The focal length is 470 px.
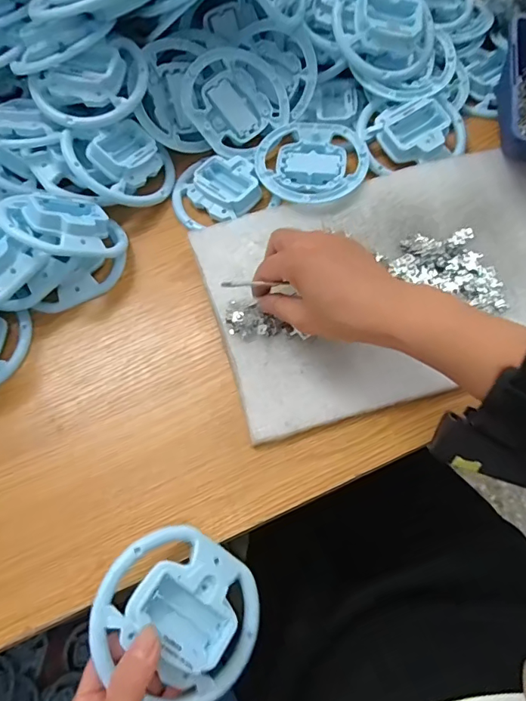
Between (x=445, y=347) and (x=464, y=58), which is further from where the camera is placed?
(x=464, y=58)

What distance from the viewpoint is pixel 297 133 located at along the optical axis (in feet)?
1.53

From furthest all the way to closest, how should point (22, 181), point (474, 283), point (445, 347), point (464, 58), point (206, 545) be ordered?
point (464, 58) > point (22, 181) > point (474, 283) > point (206, 545) > point (445, 347)

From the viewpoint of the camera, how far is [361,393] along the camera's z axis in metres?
0.36

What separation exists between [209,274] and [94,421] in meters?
0.15

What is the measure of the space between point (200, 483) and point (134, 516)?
51 mm

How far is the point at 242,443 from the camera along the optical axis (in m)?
0.35

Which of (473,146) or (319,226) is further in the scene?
(473,146)

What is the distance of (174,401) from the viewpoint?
36.9 cm

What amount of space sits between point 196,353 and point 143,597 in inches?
7.11

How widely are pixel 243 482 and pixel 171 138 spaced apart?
0.33m

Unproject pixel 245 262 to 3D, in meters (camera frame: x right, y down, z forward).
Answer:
(-0.015, -0.078, 0.413)

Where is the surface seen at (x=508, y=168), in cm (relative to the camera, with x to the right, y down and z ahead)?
(22.9, -16.9, 43.5)

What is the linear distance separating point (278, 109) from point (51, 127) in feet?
0.71

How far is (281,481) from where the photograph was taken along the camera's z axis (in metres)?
0.34

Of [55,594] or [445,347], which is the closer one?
[445,347]

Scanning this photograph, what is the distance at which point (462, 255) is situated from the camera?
1.307 ft

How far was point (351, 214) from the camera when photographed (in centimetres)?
42.5

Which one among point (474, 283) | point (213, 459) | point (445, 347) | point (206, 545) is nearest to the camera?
point (445, 347)

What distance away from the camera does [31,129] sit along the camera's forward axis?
0.42 m

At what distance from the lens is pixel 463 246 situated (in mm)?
403

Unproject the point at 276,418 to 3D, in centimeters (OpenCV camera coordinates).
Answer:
(1.0, 5.1, 34.7)

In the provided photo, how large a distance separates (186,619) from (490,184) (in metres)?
0.43
